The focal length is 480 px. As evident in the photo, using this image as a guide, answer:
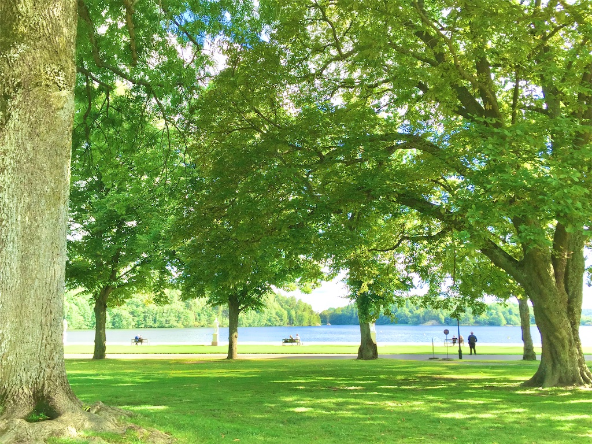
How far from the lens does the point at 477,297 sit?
62.0 ft

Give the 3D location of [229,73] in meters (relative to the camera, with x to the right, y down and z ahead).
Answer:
(-1.89, -4.24, 13.77)

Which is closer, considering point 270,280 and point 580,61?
point 580,61

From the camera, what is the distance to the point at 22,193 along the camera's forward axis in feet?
18.6

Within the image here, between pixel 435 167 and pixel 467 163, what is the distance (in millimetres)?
827

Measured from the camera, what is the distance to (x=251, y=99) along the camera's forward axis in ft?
45.5

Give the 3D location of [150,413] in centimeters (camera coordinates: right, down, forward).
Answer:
(-238, 313, 788)

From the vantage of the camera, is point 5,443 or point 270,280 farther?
point 270,280

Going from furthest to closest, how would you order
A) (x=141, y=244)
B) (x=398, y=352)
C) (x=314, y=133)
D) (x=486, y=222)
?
(x=398, y=352), (x=141, y=244), (x=314, y=133), (x=486, y=222)

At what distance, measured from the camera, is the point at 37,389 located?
18.1 feet

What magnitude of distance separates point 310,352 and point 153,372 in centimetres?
1883

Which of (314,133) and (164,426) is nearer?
(164,426)

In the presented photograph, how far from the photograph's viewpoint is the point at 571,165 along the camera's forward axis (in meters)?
10.3

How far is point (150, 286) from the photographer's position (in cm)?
2873

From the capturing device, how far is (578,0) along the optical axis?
39.1 ft

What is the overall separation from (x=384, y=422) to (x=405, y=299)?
1573cm

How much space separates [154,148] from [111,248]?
13.3 m

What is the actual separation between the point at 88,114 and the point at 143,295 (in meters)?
23.0

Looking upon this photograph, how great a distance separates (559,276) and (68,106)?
42.4ft

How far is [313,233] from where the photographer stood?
1317 centimetres

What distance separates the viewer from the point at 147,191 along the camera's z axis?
17766 mm

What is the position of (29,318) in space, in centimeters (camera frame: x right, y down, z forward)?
(-303, 109, 550)

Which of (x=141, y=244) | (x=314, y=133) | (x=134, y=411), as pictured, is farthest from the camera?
(x=141, y=244)
